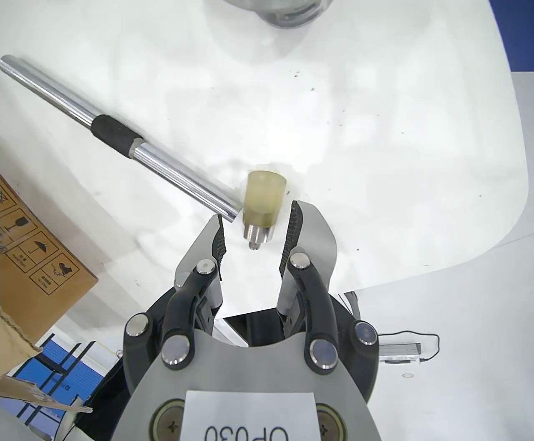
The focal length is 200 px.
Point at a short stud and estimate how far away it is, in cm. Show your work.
Pixel: (261, 204)
Opposite edges: (243, 207), (279, 213)
Size in pixels = √((279 - 243)² + (213 - 207)²) = 36 px
Real size ≈ 2.4 cm
Distance from the camera = focal length × real size / size in pixels = 200 × 2.4 / 36 = 13.3 cm
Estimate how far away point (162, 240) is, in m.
0.207
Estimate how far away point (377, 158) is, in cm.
11.6
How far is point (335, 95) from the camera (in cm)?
10.6
